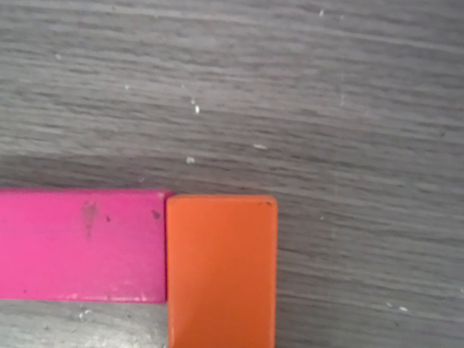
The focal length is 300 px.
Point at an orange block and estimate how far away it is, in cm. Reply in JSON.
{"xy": [221, 229], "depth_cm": 7.7}
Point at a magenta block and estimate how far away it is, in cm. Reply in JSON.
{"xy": [44, 244], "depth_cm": 8.2}
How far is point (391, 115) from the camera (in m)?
0.088
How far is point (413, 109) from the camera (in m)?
0.087
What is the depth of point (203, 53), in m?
0.089
